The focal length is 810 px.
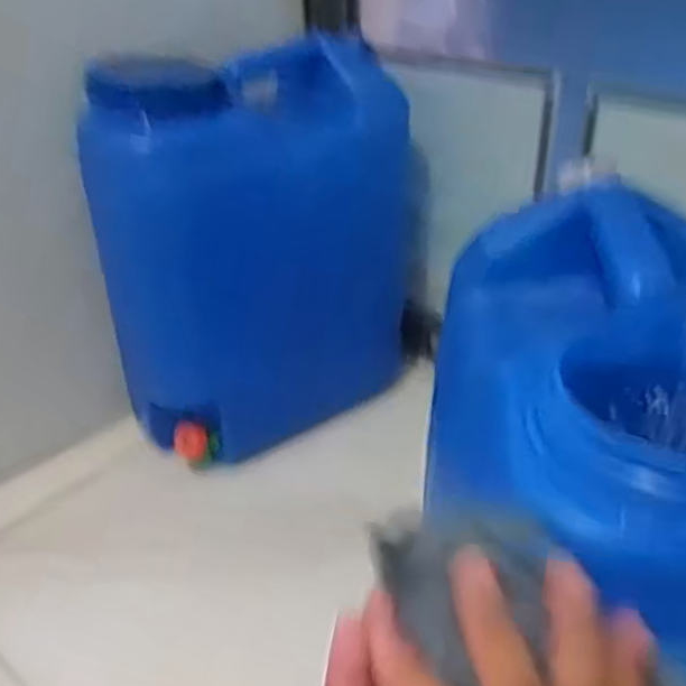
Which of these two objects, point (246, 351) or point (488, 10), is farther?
point (488, 10)

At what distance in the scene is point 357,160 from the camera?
84.6 cm

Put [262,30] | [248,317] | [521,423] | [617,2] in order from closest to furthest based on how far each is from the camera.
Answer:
[521,423]
[248,317]
[262,30]
[617,2]

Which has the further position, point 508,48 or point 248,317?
point 508,48

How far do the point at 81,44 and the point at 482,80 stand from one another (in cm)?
43.8

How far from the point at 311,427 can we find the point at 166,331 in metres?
0.202

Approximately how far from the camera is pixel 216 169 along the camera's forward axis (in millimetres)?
775

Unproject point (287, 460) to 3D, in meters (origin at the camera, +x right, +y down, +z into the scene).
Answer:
(-0.063, 0.133, 0.910)

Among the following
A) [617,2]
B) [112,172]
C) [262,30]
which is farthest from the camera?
[617,2]

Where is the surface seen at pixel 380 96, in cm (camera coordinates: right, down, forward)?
(3.7, -25.1, 84.9)

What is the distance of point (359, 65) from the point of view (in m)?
0.850

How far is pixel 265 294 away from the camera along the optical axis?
0.847m

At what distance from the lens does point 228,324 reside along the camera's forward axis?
84.3 centimetres

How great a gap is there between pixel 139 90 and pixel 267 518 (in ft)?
1.488

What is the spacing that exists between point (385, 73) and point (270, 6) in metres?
0.176

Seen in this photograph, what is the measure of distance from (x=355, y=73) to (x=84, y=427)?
1.648ft

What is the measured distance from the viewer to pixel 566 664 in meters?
0.296

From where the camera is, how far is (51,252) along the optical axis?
0.911 meters

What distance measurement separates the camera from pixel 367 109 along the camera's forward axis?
83.3 centimetres

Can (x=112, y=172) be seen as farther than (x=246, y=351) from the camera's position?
No

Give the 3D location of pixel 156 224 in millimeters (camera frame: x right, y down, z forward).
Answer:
(-183, -115, 789)

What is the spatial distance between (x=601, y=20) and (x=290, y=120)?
1.079m

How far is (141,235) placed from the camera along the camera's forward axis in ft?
2.615
